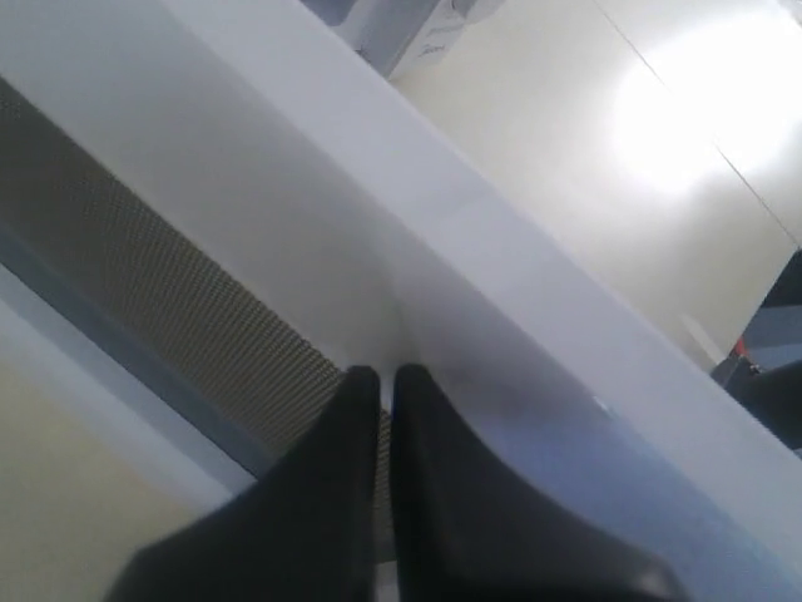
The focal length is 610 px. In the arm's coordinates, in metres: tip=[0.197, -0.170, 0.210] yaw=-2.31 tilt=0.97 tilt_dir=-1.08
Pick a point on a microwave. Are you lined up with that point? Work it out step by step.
Microwave: at (399, 36)
Going straight down, the gripper lands at: (191, 557)
Offset right in the picture ≈ 0.073 m
Offset up in the picture ≈ 0.324 m
Picture right, in the arm's axes = (cos(yaw), sin(yaw)) = (cos(-2.31), sin(-2.31)) = (-0.674, -0.739)
Picture up, in the arm's axes = (-sin(yaw), cos(yaw)) = (0.739, -0.674)
Move = offset right · picture right + offset up · picture up = 0.073 · (-0.674, -0.739) + 0.324 · (0.739, -0.674) = (0.190, -0.272) m
New position = tip + move = (0.197, -0.170) + (0.190, -0.272) = (0.387, -0.442) m
Distance to move = √(0.190² + (-0.272)²) = 0.332 m
Lined up (within 0.02 m)? 0.332 ≥ 0.02, so no
